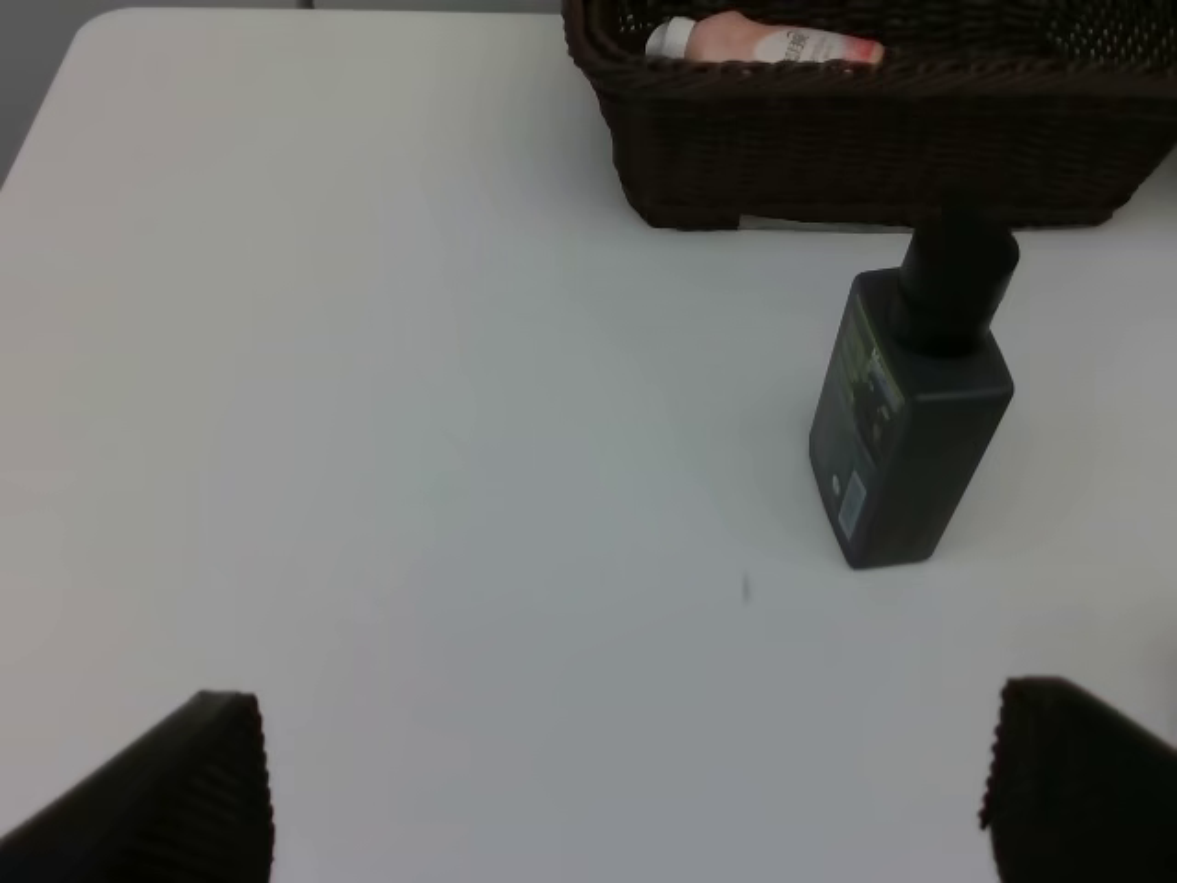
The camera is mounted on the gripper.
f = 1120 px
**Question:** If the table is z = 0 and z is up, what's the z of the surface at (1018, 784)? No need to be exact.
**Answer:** 263 mm

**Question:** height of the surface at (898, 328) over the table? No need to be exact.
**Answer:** 109 mm

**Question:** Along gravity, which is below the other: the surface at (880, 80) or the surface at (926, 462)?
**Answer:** The surface at (926, 462)

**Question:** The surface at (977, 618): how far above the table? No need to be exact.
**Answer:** 0 mm

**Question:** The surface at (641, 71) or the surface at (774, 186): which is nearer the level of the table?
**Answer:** The surface at (774, 186)

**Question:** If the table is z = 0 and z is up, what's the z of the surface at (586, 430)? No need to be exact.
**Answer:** 0 mm

